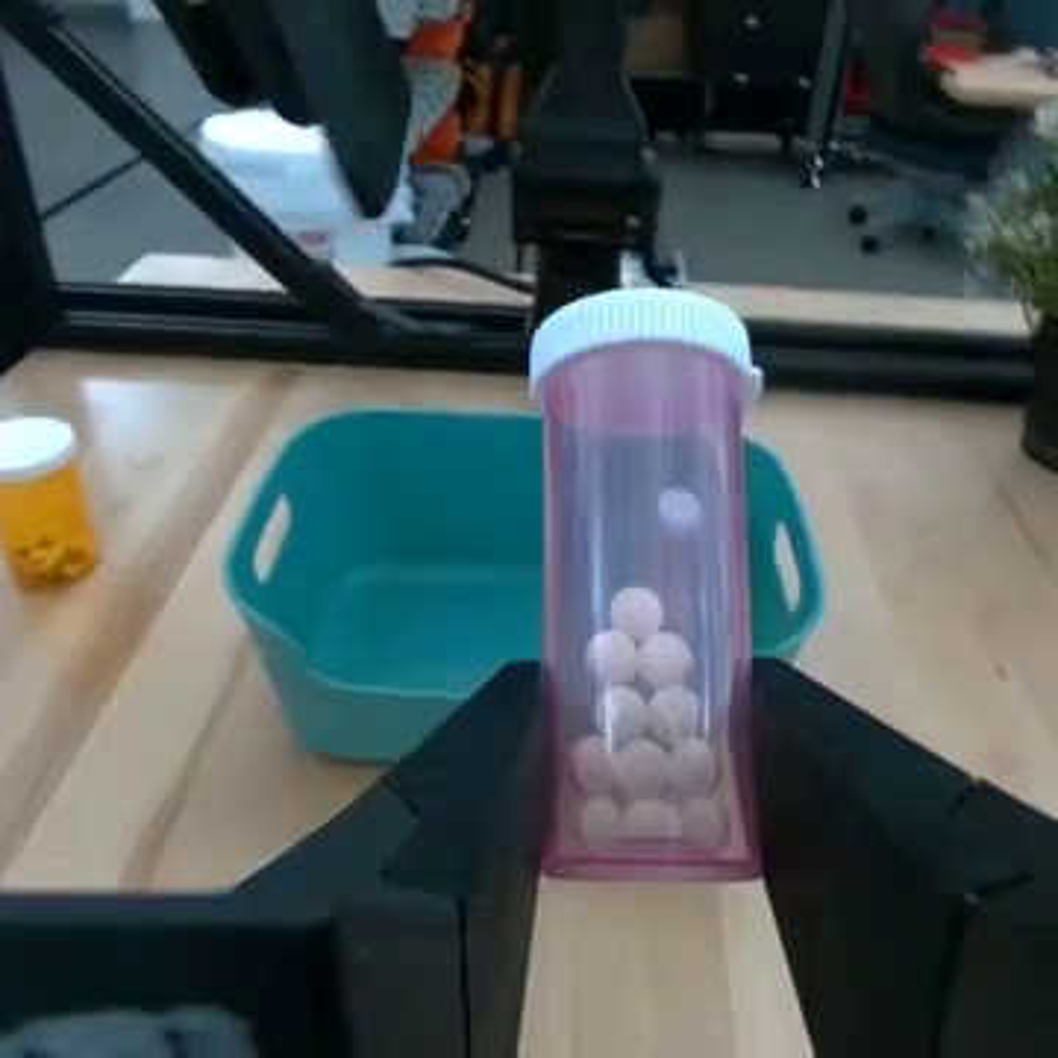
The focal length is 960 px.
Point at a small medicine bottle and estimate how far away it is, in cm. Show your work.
Location: (22, 454)
Opposite edges: (7, 421), (75, 577)
Apparent span = √((75 - 7)² + (577 - 421)²) = 170 px
Real span ≈ 7.4 cm
Depth = focal length × real span / apparent span = 960 × 7.4 / 170 = 41.8 cm
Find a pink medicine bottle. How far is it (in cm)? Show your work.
Location: (642, 377)
Opposite edges: (645, 289), (645, 877)
Apparent span = 877 - 289 = 588 px
Real span ≈ 6.2 cm
Depth = focal length × real span / apparent span = 960 × 6.2 / 588 = 10.1 cm
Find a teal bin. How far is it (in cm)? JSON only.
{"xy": [380, 574], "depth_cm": 43.7}
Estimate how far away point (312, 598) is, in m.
0.40
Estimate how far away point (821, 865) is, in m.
0.08
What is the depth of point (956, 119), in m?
2.73
